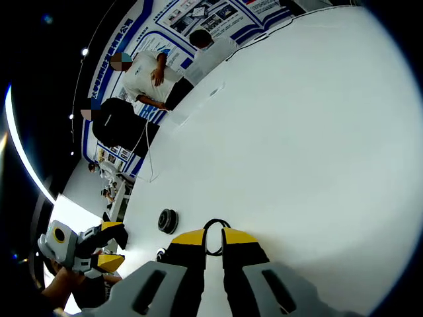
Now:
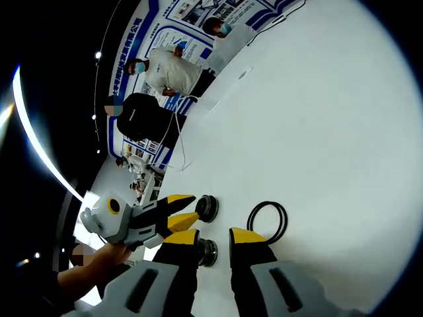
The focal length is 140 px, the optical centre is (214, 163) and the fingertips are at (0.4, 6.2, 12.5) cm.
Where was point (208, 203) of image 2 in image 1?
[168, 216]
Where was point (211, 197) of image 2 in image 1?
[172, 211]
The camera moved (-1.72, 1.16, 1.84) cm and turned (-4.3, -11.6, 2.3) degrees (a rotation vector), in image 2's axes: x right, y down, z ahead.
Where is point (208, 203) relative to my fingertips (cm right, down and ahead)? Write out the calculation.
Match in image 1: (168, 216)
Lens distortion: small
With the camera's turn undone = (168, 216) rotated by (4.3, 11.6, -2.3) degrees = (200, 203)
Parallax in x = 200 - 208 = -8 px, too small to triangulate
Depth ≈ 19.9 cm
Right of the camera = (x - centre x) * depth / focal length = (208 - 214) * 19.9 / 140 = -0.9 cm
Down from the camera = (y - centre y) * depth / focal length = (203 - 163) * 19.9 / 140 = 5.7 cm
Offset = (right, down, depth) - fingertips = (-0.9, 5.7, 19.9) - (0.4, 6.2, 12.5) = (-1.3, -0.5, 7.4) cm
If I closed now, would that point be between the fingertips? no
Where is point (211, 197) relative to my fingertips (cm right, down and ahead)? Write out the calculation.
Match in image 1: (172, 211)
Lens distortion: small
With the camera's turn undone = (172, 211) rotated by (4.3, 11.6, -2.3) degrees = (204, 199)
Parallax in x = 204 - 211 = -7 px, too small to triangulate
Depth ≈ 20.9 cm
Right of the camera = (x - centre x) * depth / focal length = (211 - 214) * 20.9 / 140 = -0.4 cm
Down from the camera = (y - centre y) * depth / focal length = (197 - 163) * 20.9 / 140 = 5.1 cm
Offset = (right, down, depth) - fingertips = (-0.4, 5.1, 20.9) - (0.4, 6.2, 12.5) = (-0.8, -1.1, 8.4) cm
If I closed now, would that point be between the fingertips? no
